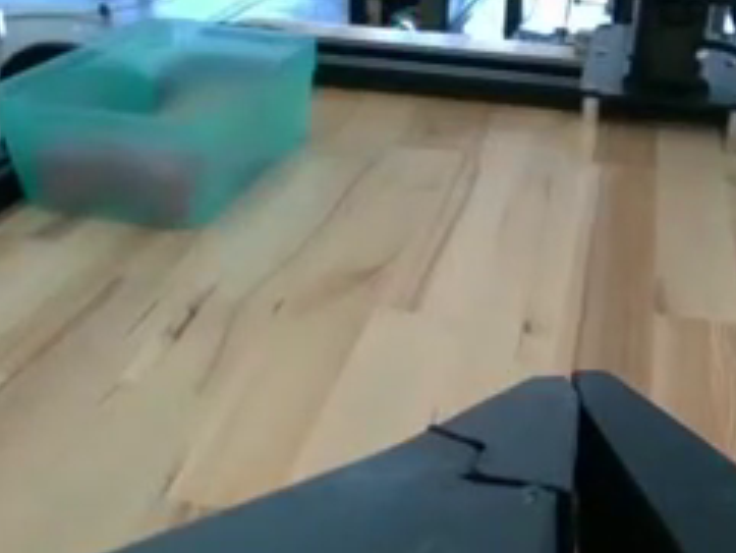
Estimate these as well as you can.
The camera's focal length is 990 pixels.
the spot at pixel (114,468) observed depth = 375 mm.
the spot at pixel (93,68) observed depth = 634 mm.
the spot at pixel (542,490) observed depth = 75 mm.
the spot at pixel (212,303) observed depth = 480 mm.
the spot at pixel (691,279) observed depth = 500 mm.
